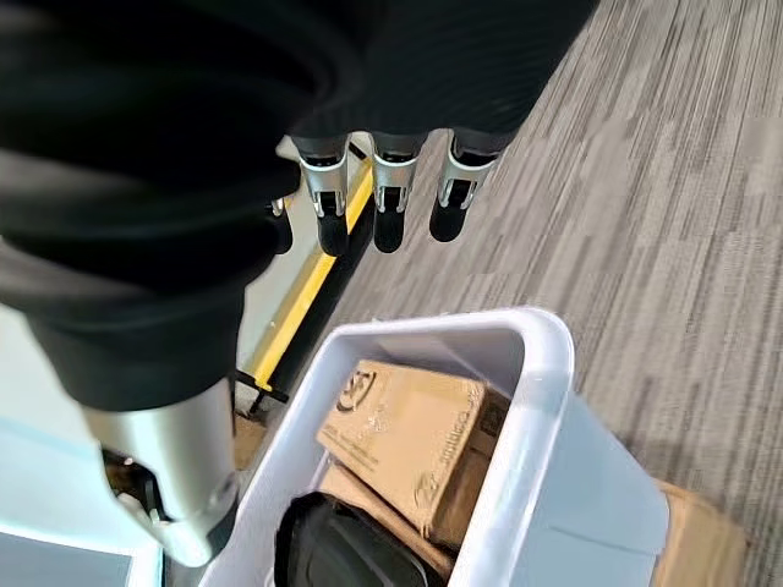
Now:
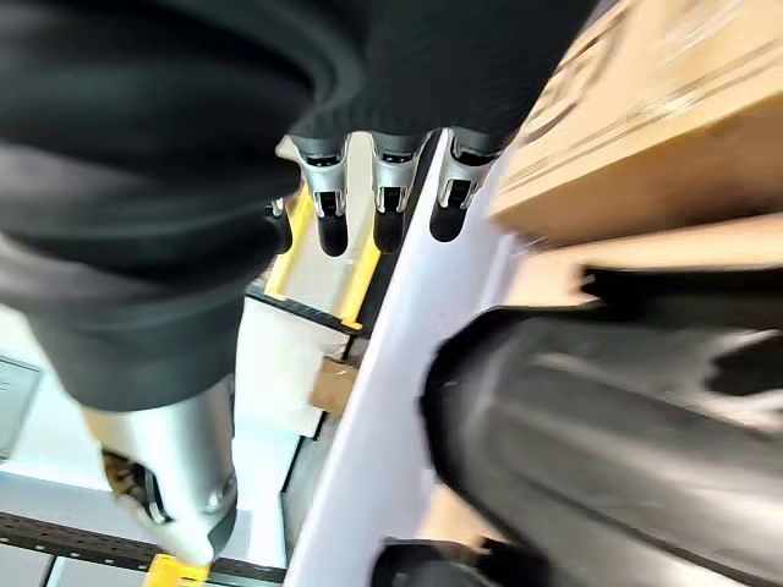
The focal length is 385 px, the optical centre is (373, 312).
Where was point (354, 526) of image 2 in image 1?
out of view
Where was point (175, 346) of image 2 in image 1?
on the gripper
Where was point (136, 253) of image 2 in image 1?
on the gripper
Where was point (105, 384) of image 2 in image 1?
on the gripper
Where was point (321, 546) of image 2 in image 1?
out of view
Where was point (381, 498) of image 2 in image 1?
out of view
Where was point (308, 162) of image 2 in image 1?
on the gripper
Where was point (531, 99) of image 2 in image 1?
on the gripper
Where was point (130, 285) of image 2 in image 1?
on the gripper
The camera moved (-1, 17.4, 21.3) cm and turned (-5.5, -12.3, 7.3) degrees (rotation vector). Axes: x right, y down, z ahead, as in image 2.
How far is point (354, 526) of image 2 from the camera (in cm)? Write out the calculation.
Same point in image 1: out of view, so can't triangulate
Estimated depth: about 28.6 cm
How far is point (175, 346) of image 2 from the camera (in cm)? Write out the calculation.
Same point in image 1: it moves with the camera, so can't triangulate
Estimated depth: about 6.0 cm
